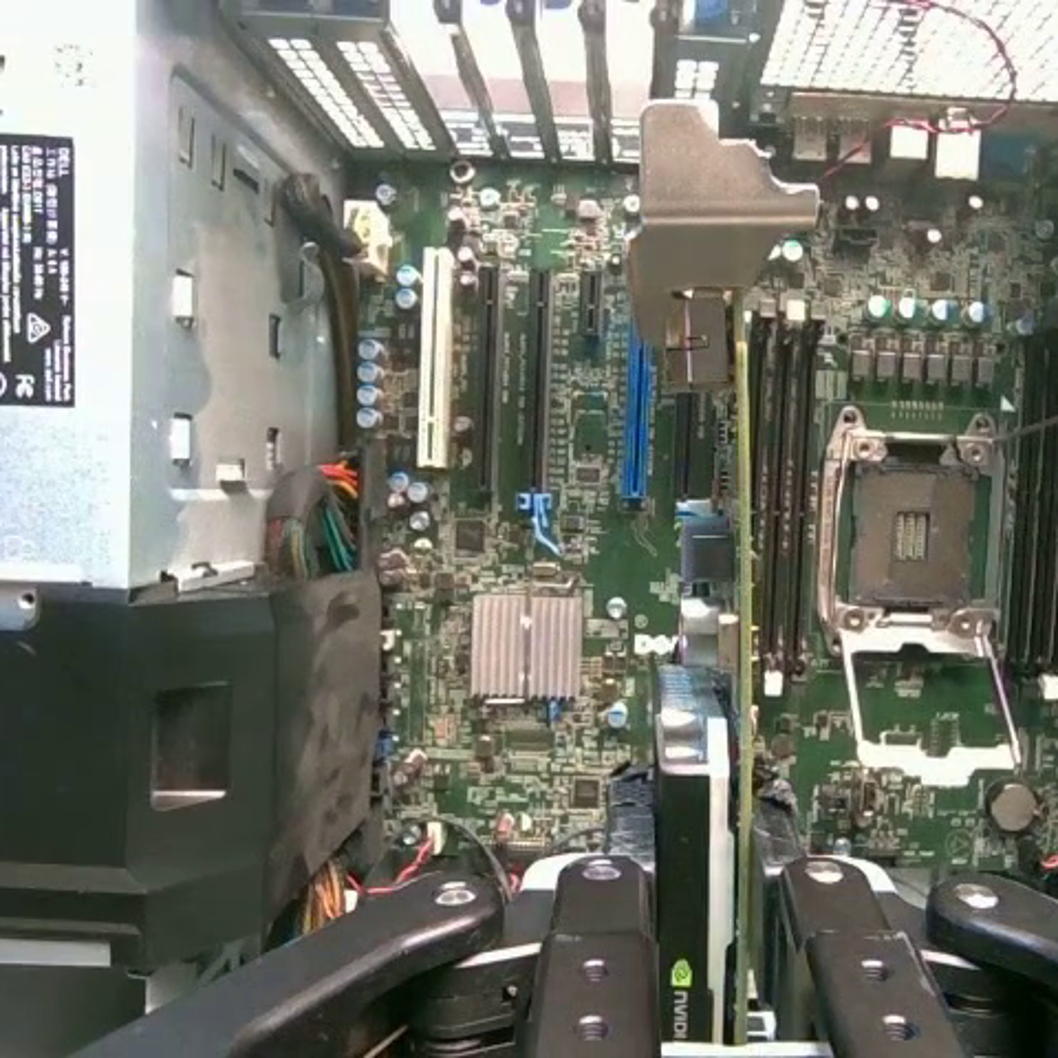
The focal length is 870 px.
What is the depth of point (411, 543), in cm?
35.8
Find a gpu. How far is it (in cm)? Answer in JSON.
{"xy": [699, 818], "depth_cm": 12.3}
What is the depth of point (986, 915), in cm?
9.5
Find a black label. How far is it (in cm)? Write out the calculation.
Position in the image: (5, 267)
Opposite edges: (14, 135), (14, 404)
Size in pixels = 404 − 135 = 269 px
True size ≈ 6.4 cm
Distance = focal length × true size / size in pixels = 870 × 6.4 / 269 = 20.7 cm
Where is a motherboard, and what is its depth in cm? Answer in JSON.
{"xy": [448, 549], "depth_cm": 35.8}
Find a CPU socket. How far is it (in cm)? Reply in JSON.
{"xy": [915, 532], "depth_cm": 36.2}
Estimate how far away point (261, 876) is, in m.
0.245
